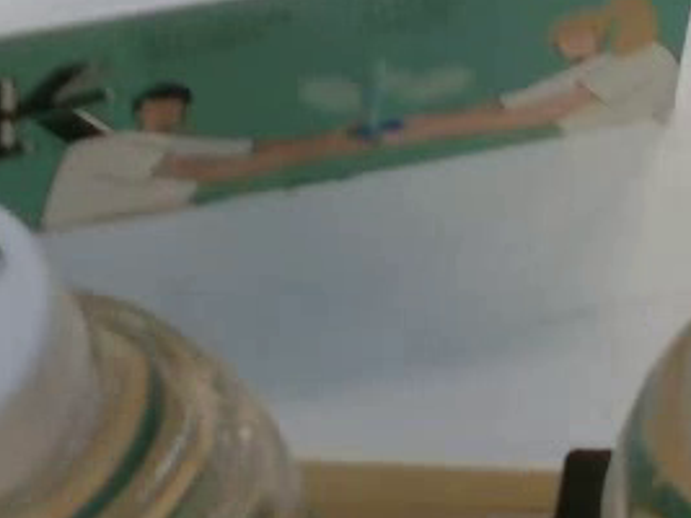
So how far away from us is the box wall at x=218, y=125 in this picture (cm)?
Roughly 35.7cm
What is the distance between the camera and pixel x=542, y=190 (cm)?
Roughly 37.8cm
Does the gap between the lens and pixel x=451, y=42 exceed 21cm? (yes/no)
Yes
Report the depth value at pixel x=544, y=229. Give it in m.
Roughly 0.373m
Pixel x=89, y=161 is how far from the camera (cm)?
Roughly 36.4cm
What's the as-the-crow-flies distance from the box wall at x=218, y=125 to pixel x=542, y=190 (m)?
Roughly 0.080m
